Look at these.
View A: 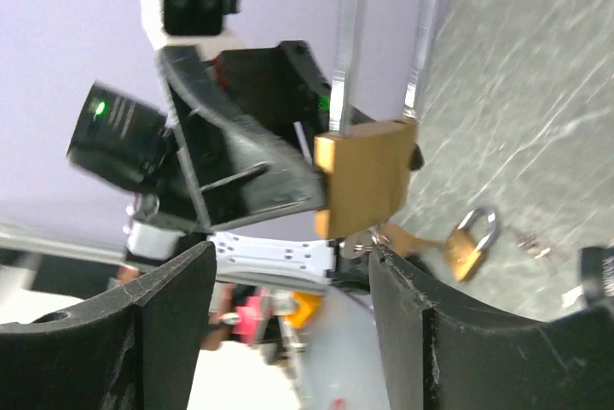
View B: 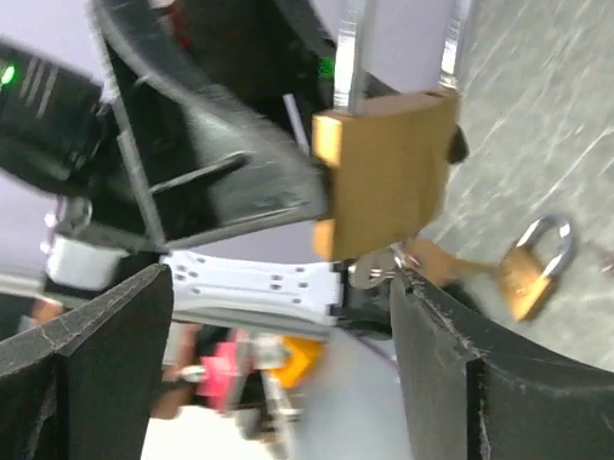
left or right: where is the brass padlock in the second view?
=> Right
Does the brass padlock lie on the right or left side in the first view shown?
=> Right
